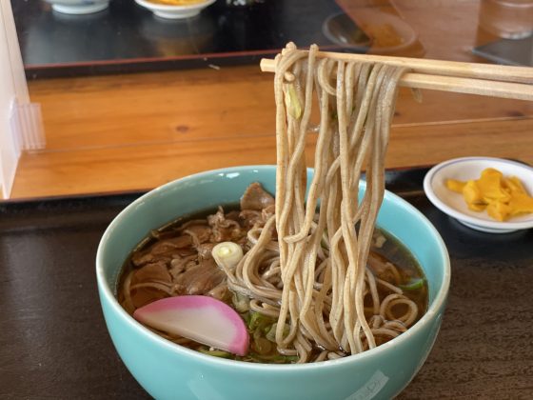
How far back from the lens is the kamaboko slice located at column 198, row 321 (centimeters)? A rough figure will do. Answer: about 51 centimeters
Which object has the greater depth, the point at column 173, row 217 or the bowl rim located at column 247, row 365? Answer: the point at column 173, row 217
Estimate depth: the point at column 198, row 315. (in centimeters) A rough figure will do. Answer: about 52 centimeters
